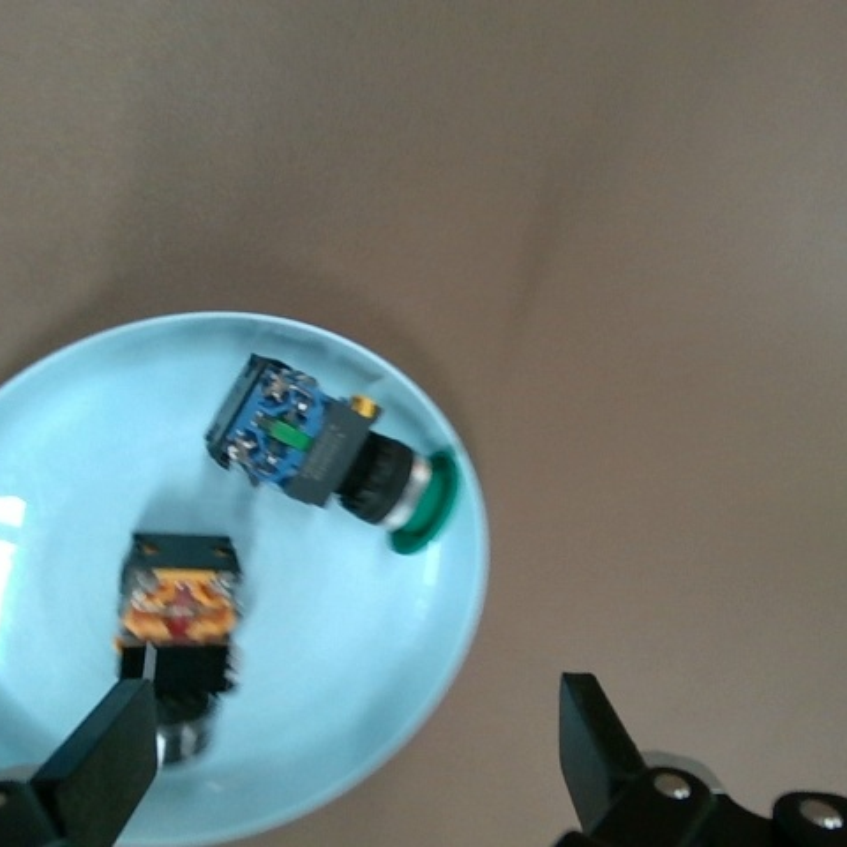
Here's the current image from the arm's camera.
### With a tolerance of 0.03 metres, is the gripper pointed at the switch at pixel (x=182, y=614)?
no

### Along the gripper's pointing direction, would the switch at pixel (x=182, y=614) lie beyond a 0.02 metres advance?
yes

